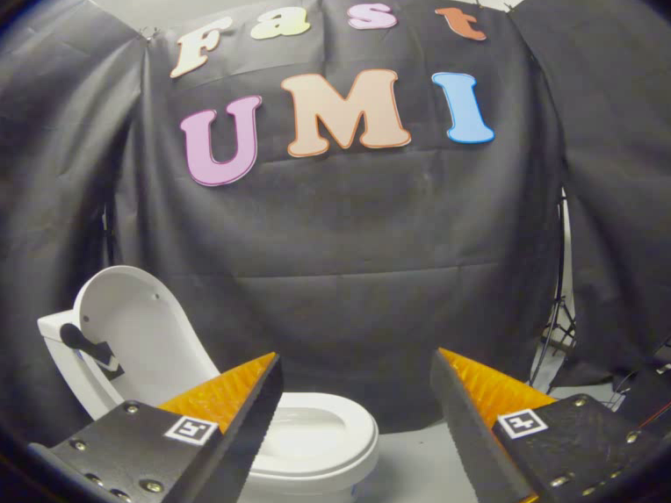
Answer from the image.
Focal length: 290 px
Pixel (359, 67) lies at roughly 73.9 centimetres from the camera.
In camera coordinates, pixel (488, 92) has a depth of 70.8 centimetres.
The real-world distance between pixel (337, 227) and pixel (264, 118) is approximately 45.6 centimetres.
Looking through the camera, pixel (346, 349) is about 81.9 centimetres away.
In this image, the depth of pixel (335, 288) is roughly 80.7 centimetres.
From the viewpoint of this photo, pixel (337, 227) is 80.0 centimetres away.
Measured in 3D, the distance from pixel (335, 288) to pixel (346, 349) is 22.2 centimetres.
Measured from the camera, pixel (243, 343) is 86.3 centimetres away.
